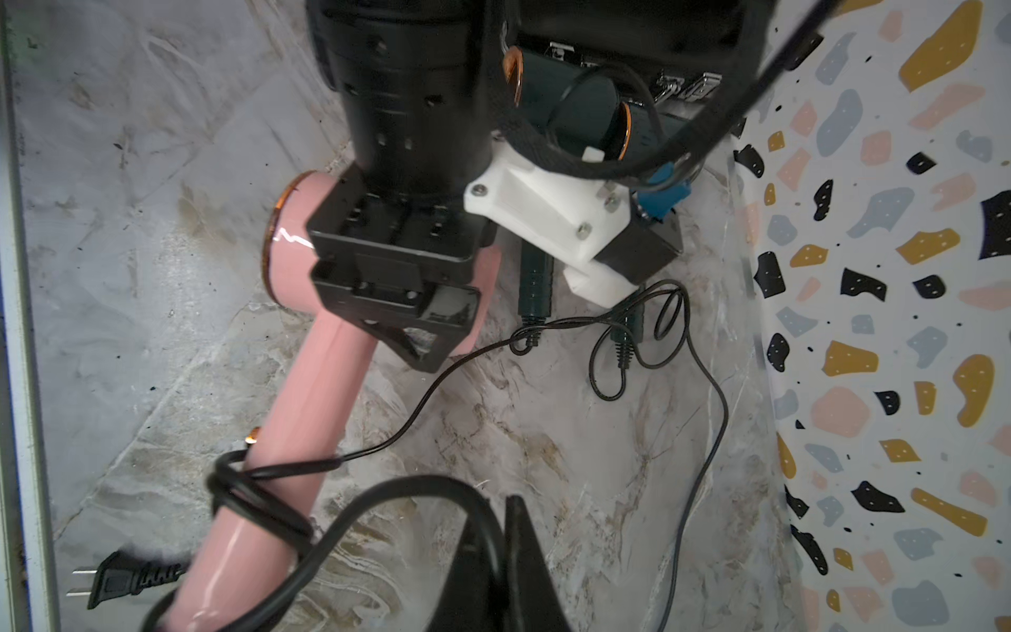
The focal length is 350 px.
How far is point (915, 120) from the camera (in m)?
0.346
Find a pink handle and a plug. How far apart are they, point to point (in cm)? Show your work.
Pink handle: pixel (244, 560), depth ~ 13.7 cm
Plug: pixel (124, 573), depth ~ 24.5 cm
Difference across the image ~ 17.8 cm
Depth difference = 24.5 - 13.7 = 10.8 cm
Distance = sqrt(difference across the image**2 + depth difference**2) = sqrt(17.8**2 + 10.8**2) = 20.8 cm
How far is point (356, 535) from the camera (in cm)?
30.5
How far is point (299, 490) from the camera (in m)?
0.152
